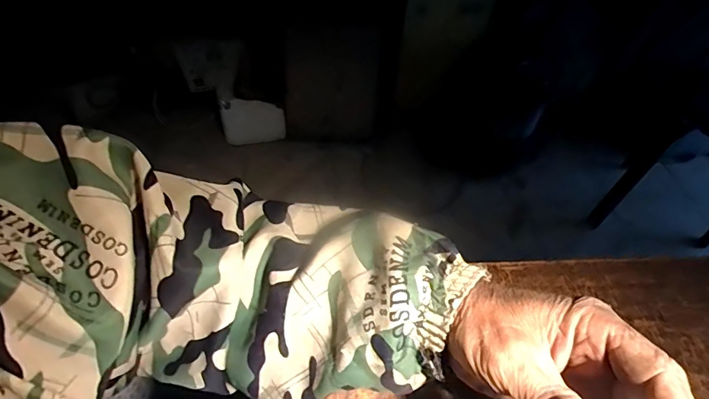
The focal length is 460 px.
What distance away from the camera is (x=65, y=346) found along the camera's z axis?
26.2 centimetres

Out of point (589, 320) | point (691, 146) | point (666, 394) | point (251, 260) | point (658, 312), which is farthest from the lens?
point (691, 146)

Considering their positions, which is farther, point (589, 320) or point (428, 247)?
point (428, 247)

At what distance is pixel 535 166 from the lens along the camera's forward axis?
1.696m

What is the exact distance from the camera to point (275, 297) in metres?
0.298

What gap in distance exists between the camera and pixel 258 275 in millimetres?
318

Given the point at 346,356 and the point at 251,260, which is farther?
the point at 251,260

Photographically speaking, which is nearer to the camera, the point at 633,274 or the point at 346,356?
the point at 346,356

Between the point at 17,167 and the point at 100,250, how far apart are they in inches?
2.75

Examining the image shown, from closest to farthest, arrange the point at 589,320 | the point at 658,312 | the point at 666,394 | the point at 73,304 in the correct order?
the point at 666,394
the point at 589,320
the point at 73,304
the point at 658,312

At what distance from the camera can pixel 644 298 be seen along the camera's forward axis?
39.1 centimetres

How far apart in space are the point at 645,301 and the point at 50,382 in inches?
17.27

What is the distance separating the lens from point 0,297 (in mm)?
235

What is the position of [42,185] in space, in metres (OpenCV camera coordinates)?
(-0.187, -0.008, 0.279)

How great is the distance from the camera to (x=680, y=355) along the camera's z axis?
1.192ft

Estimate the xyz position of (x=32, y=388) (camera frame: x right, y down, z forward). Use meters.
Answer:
(-0.185, 0.109, 0.267)

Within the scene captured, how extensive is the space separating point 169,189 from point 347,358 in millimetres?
184

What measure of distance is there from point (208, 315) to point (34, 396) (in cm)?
10.5

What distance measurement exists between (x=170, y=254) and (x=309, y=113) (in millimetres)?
1297

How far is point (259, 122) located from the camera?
5.101ft

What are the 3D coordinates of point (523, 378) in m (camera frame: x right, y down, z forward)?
(0.081, 0.086, 0.224)

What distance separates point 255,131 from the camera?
1.576 meters

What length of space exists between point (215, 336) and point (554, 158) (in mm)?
1638
